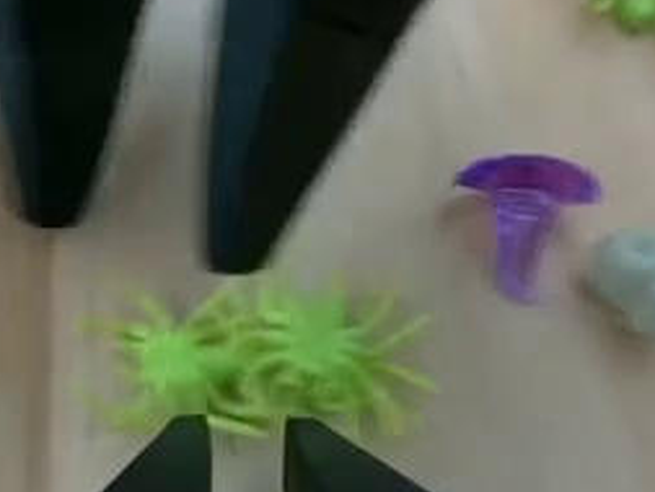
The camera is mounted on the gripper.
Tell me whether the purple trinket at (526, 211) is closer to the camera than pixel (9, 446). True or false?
False
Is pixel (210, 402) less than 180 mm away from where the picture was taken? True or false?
True
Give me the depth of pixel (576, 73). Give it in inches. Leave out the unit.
7
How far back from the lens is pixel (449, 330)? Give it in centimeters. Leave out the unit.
14
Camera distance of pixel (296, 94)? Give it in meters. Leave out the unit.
0.10
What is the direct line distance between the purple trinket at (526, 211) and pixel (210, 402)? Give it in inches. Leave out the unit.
3
